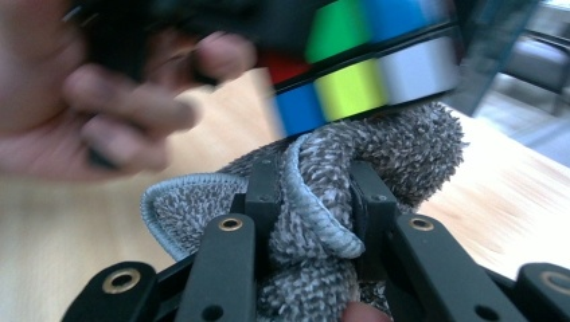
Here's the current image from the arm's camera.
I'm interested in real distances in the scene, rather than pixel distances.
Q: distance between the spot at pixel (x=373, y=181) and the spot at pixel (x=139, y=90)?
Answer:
0.124 m.
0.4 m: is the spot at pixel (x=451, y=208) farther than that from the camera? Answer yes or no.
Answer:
No.
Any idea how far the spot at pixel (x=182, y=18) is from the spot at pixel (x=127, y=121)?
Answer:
0.083 m.
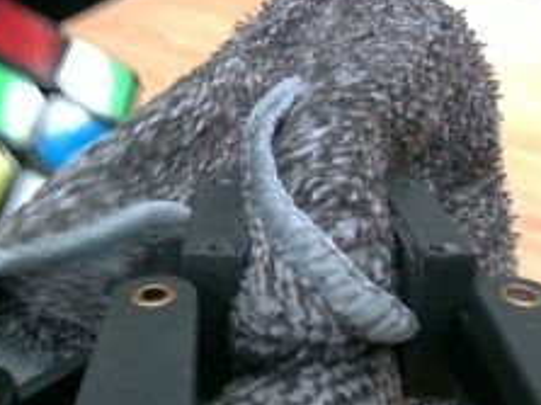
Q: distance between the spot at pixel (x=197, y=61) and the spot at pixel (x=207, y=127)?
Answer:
0.343 m.
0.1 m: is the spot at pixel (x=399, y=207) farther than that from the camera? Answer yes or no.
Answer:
No.
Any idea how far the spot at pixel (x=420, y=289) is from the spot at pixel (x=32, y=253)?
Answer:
0.064 m.
